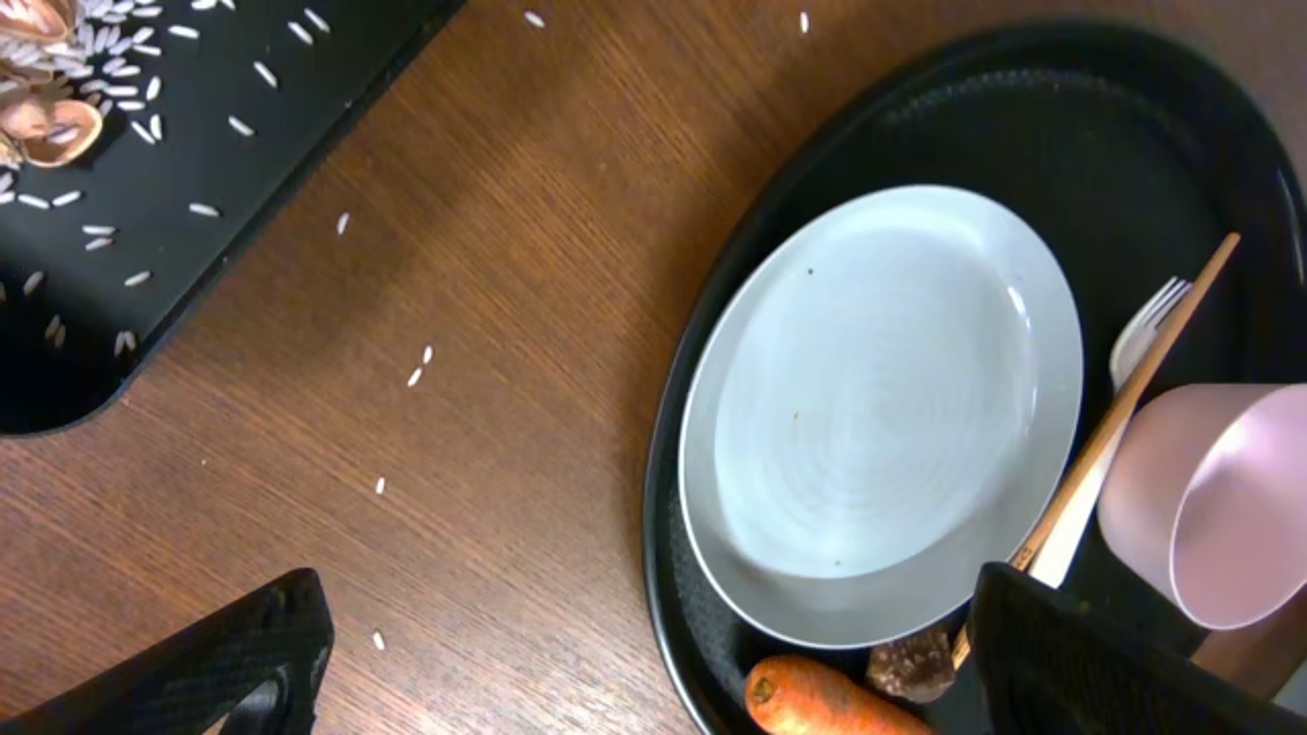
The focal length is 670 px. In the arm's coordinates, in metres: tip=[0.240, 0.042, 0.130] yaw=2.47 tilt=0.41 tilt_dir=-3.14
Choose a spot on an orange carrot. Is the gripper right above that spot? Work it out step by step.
Orange carrot: pixel (819, 701)
Going straight down, the gripper lands at: (519, 384)
Error right in the picture ≈ 0.113 m
Error up in the picture ≈ -0.132 m
Picture right, in the arm's axes = (cos(yaw), sin(yaw)) = (cos(2.47), sin(2.47)) = (-0.783, 0.622)
Picture up, in the arm's axes = (-sin(yaw), cos(yaw)) = (-0.622, -0.783)
Move = error right × picture right + error up × picture up = 0.113 × (-0.783, 0.622) + (-0.132) × (-0.622, -0.783) = (-0.006, 0.174) m
Target = tip + move = (0.240, 0.042) + (-0.006, 0.174) = (0.234, 0.216) m
Distance to move = √((-0.006)² + 0.174²) = 0.174 m
Lined up (within 0.02 m)? 0.174 ≥ 0.02, so no
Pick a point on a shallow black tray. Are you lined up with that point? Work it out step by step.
Shallow black tray: pixel (184, 225)
Going straight down, the gripper lands at: (519, 384)
Error right in the picture ≈ -0.093 m
Error up in the picture ≈ 0.053 m
Picture right, in the arm's axes = (cos(yaw), sin(yaw)) = (cos(2.47), sin(2.47)) = (-0.783, 0.622)
Picture up, in the arm's axes = (-sin(yaw), cos(yaw)) = (-0.622, -0.783)
Move = error right × picture right + error up × picture up = -0.093 × (-0.783, 0.622) + 0.053 × (-0.622, -0.783) = (0.040, -0.099) m
Target = tip + move = (0.240, 0.042) + (0.040, -0.099) = (0.280, -0.057) m
Distance to move = √(0.040² + (-0.099)²) = 0.107 m
Lined up (within 0.02 m)? 0.107 ≥ 0.02, so no
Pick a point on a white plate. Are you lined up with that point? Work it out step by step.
White plate: pixel (879, 409)
Going straight down, the gripper lands at: (519, 384)
Error right in the picture ≈ 0.147 m
Error up in the picture ≈ -0.019 m
Picture right, in the arm's axes = (cos(yaw), sin(yaw)) = (cos(2.47), sin(2.47)) = (-0.783, 0.622)
Picture up, in the arm's axes = (-sin(yaw), cos(yaw)) = (-0.622, -0.783)
Move = error right × picture right + error up × picture up = 0.147 × (-0.783, 0.622) + (-0.019) × (-0.622, -0.783) = (-0.103, 0.106) m
Target = tip + move = (0.240, 0.042) + (-0.103, 0.106) = (0.137, 0.148) m
Distance to move = √((-0.103)² + 0.106²) = 0.148 m
Lined up (within 0.02 m)? 0.148 ≥ 0.02, so no
